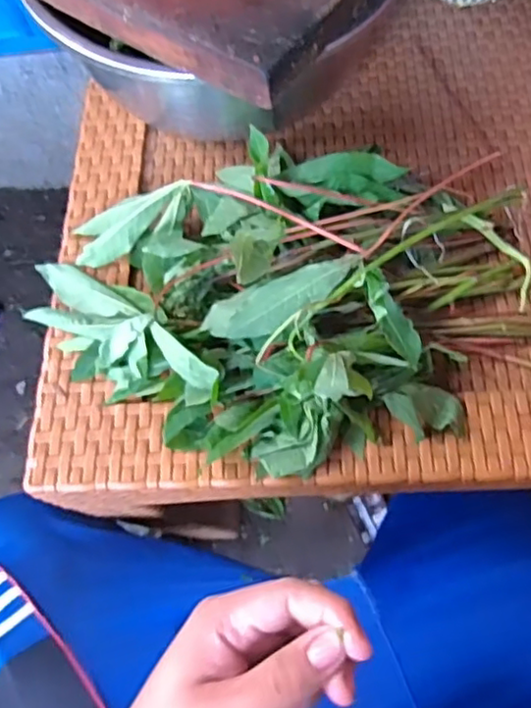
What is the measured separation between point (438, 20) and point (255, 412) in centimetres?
43.4

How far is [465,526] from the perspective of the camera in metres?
0.581

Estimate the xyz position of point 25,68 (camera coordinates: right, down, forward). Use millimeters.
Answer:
(-421, -504, 1094)

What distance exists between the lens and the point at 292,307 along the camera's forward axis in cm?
44.0

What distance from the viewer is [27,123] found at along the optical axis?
1.220m

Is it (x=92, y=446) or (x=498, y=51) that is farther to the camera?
(x=498, y=51)

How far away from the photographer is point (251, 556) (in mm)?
1122

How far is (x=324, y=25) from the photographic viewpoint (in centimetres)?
40.0

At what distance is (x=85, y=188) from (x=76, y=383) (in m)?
0.176

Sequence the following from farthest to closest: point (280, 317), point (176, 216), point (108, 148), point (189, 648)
point (108, 148) > point (176, 216) > point (280, 317) > point (189, 648)

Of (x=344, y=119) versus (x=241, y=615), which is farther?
(x=344, y=119)

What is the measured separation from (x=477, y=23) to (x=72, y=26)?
1.273 feet

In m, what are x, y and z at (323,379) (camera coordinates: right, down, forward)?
(0.037, 0.015, 0.402)

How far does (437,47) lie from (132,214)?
338 mm

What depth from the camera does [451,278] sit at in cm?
47.0

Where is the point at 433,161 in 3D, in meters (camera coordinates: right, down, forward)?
(0.147, -0.169, 0.536)

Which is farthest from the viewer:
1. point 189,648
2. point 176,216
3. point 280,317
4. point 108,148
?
point 108,148

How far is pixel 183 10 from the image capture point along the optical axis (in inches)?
15.55

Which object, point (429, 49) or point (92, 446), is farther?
point (429, 49)

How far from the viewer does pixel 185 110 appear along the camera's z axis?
0.529m

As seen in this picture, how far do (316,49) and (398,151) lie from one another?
158 mm

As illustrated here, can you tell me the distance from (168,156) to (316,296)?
221mm

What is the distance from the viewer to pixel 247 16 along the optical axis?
392 mm
